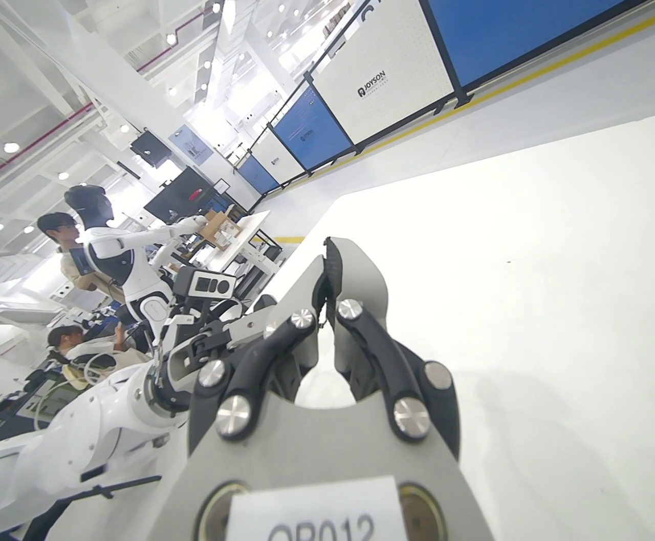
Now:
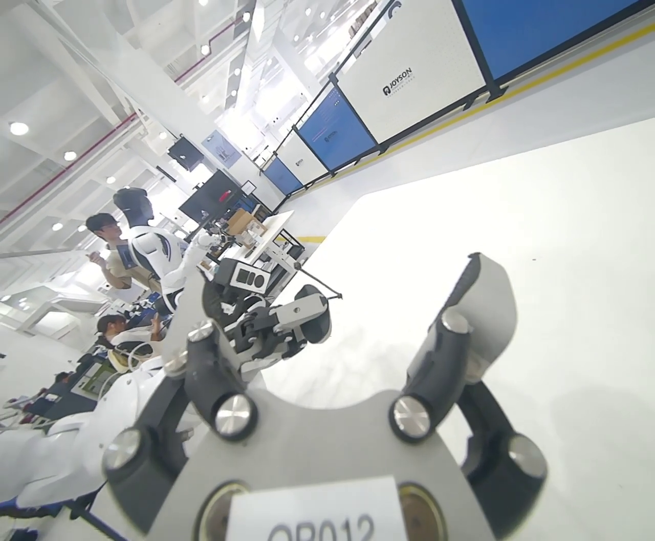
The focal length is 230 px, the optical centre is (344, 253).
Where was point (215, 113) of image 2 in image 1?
[184, 107]
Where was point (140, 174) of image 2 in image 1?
[98, 170]
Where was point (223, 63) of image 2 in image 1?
[192, 54]
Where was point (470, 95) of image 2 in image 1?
[439, 100]
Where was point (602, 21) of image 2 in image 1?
[559, 36]
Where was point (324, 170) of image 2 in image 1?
[301, 169]
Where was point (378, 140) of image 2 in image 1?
[354, 141]
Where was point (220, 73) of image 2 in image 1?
[189, 64]
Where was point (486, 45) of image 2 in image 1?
[456, 53]
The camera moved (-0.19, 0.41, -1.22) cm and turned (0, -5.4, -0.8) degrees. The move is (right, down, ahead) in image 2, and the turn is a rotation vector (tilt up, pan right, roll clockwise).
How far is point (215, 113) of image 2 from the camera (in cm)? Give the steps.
Same point in image 1: (184, 107)
Lens distortion: small
Corrected for the turn = (184, 107) rotated by (0, 5.4, 0.8) degrees = (216, 113)
Disparity in x = 216 - 215 = 1 px, too small to triangulate
Estimated depth: about 476.5 cm
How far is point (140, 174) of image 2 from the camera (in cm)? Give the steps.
Same point in image 1: (98, 170)
Lens distortion: small
Corrected for the turn = (98, 170) rotated by (0, 5.4, 0.8) degrees = (141, 174)
Disparity in x = 141 - 140 = 1 px, too small to triangulate
Estimated depth: about 434.9 cm
